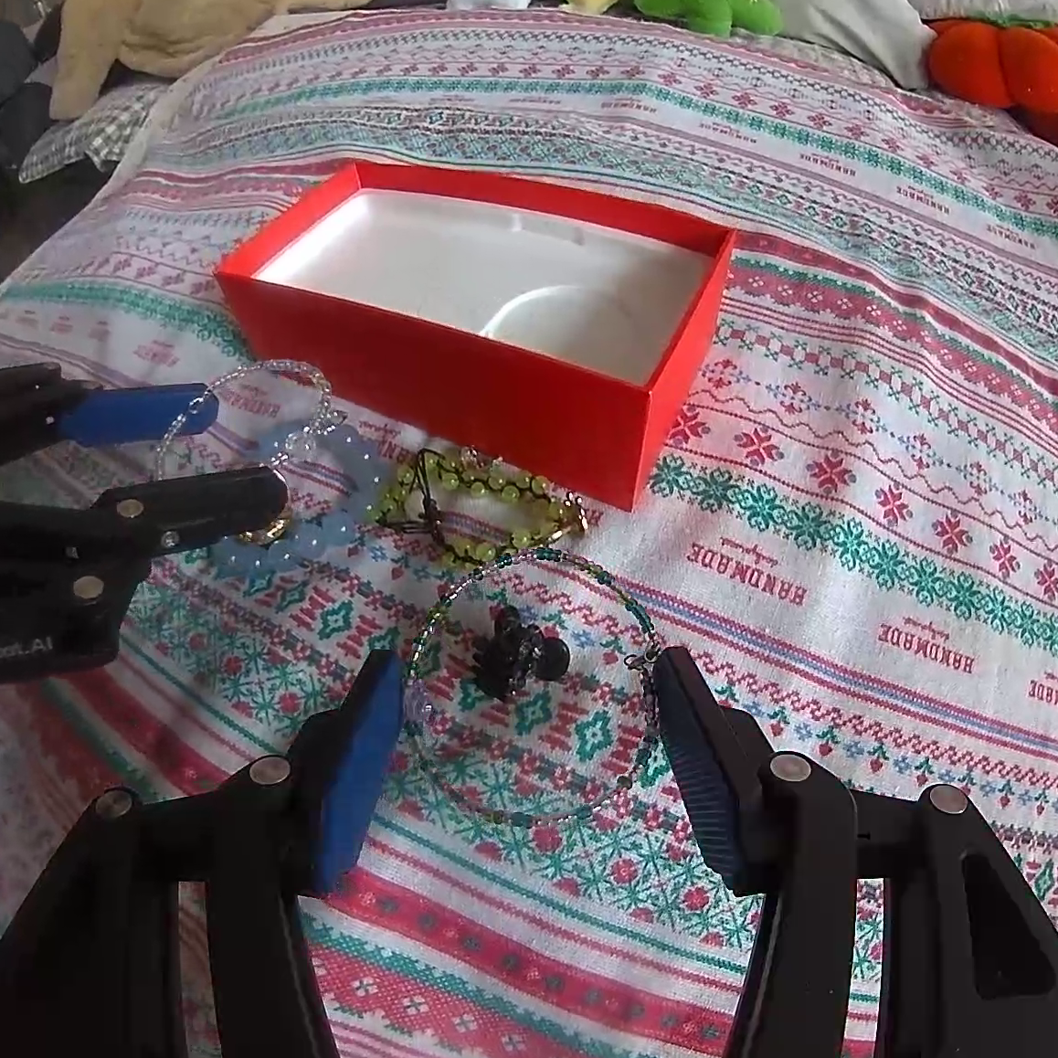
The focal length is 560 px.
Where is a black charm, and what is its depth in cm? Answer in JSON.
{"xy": [515, 651], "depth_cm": 15.1}
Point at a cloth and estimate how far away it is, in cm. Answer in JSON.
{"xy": [941, 520], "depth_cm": 17.3}
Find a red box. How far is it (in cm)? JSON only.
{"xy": [576, 425], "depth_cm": 15.9}
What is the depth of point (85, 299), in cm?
25.9
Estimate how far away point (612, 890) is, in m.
0.120
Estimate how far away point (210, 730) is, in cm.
14.6
